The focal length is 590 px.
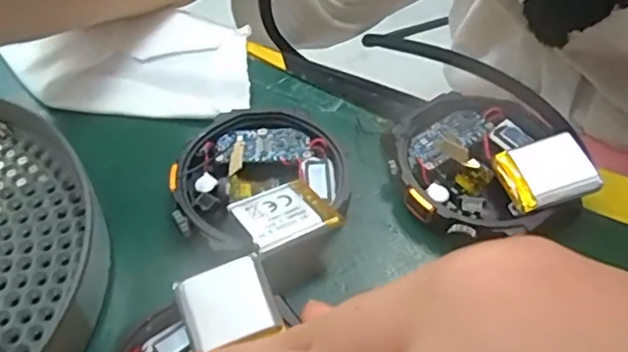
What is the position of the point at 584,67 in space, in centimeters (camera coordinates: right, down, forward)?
(11.6, -4.7, 25.4)

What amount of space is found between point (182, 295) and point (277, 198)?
35 mm

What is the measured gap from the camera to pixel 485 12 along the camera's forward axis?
0.338m

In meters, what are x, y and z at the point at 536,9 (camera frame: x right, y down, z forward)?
(0.086, -0.065, 0.230)

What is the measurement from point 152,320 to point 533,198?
102 mm

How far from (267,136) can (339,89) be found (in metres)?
0.036

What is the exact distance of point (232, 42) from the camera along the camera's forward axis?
21.1 centimetres

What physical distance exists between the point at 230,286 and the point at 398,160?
61mm

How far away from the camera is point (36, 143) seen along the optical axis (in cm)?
17.4

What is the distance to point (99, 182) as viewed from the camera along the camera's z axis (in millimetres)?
175

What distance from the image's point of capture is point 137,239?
6.37 inches

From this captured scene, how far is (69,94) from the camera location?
0.640 ft

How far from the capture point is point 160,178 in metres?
0.175

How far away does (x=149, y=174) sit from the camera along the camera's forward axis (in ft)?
0.579

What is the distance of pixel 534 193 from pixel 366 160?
5.0cm

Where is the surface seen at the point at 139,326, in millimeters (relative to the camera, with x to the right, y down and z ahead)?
(-40, 35, 138)

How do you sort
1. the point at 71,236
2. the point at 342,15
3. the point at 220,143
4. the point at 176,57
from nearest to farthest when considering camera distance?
the point at 71,236
the point at 220,143
the point at 176,57
the point at 342,15

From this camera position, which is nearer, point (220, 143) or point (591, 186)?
point (591, 186)

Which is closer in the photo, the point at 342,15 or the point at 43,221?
the point at 43,221

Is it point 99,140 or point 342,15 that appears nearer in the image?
point 99,140

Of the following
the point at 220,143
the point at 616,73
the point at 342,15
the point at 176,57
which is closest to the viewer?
the point at 220,143

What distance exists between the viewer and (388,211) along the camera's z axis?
6.79 inches
